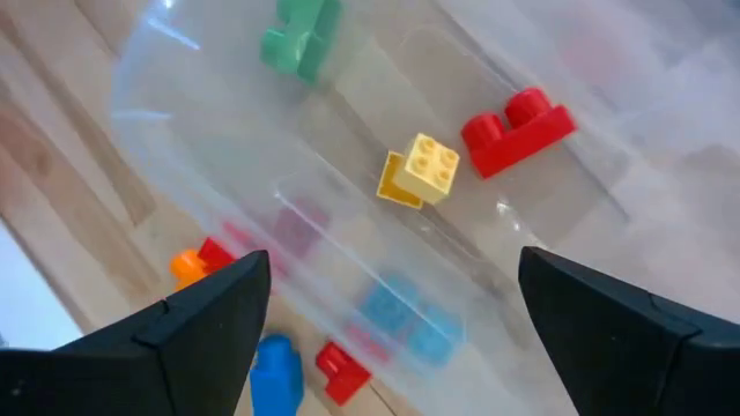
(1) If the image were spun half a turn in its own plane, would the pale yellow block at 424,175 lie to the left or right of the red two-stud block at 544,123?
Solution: Right
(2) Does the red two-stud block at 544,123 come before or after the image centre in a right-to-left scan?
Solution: Before
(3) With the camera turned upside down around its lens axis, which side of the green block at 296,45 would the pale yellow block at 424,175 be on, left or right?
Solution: Left
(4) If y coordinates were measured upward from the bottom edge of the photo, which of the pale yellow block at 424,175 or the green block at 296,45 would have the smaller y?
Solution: The pale yellow block
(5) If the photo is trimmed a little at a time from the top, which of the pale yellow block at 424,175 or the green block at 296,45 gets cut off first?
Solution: The green block
